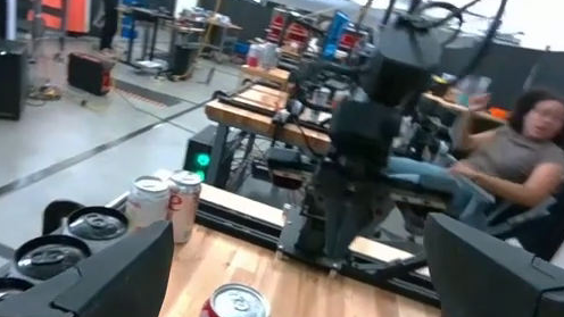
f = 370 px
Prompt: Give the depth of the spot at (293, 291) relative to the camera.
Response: Roughly 63.8 cm from the viewpoint.

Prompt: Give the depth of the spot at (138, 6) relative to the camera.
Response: Roughly 502.9 cm from the viewpoint.

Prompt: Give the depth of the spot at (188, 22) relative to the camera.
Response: Roughly 526.5 cm from the viewpoint.

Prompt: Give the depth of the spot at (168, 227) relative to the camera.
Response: Roughly 9.9 cm from the viewpoint.

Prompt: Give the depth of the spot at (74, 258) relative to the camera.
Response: Roughly 27.3 cm from the viewpoint.

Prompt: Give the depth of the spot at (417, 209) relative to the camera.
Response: Roughly 37.2 cm from the viewpoint.

